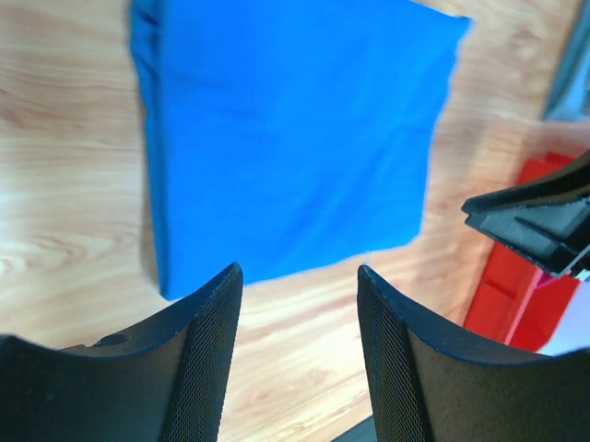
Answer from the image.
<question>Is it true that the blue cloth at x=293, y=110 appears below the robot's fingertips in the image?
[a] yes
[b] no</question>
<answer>b</answer>
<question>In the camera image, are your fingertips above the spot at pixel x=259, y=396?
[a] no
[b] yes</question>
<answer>b</answer>
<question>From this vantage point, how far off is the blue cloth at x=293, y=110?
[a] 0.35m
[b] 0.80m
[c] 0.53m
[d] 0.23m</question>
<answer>d</answer>
